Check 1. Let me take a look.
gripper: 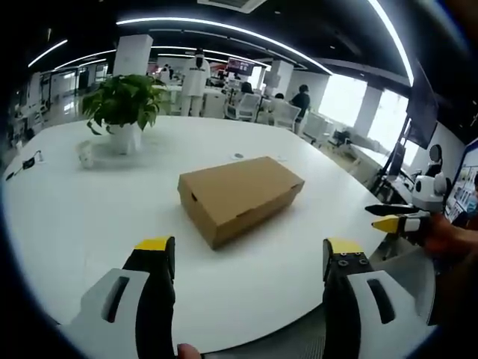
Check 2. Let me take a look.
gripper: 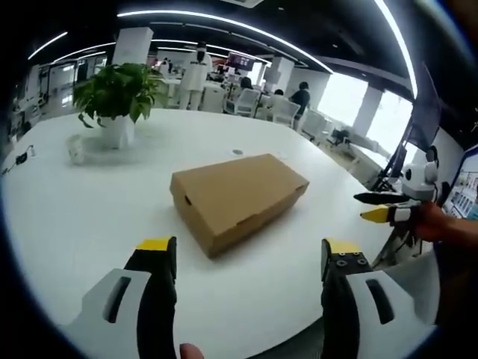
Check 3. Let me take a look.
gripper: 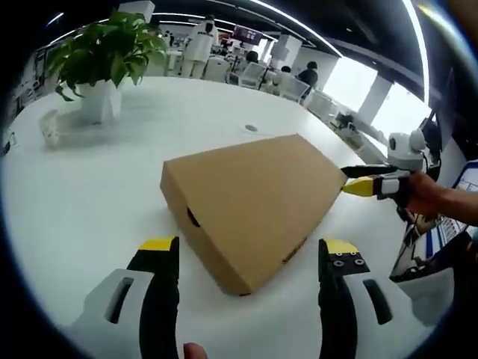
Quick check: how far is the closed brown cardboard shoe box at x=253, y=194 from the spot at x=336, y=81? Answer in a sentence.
Taking depth into account, the closed brown cardboard shoe box at x=253, y=194 and the spot at x=336, y=81 are 621 cm apart.
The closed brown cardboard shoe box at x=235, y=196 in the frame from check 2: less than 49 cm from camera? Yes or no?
Yes.
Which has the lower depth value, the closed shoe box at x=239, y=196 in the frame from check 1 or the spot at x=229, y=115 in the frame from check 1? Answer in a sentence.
Depth-wise, of the closed shoe box at x=239, y=196 in the frame from check 1 and the spot at x=229, y=115 in the frame from check 1, the nearer is the closed shoe box at x=239, y=196 in the frame from check 1.
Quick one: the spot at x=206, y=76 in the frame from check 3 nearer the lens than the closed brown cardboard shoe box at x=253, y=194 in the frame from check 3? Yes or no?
No.
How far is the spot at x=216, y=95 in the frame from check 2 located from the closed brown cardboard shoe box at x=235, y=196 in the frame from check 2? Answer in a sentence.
The distance separating the spot at x=216, y=95 in the frame from check 2 and the closed brown cardboard shoe box at x=235, y=196 in the frame from check 2 is roughly 319 cm.
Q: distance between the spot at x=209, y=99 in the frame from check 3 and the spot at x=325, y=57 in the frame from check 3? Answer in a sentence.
Measured point to point, the spot at x=209, y=99 in the frame from check 3 and the spot at x=325, y=57 in the frame from check 3 are 647 cm apart.
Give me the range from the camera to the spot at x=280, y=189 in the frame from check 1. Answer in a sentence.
Relative to the camera, the spot at x=280, y=189 in the frame from check 1 sits at a depth of 37 cm.
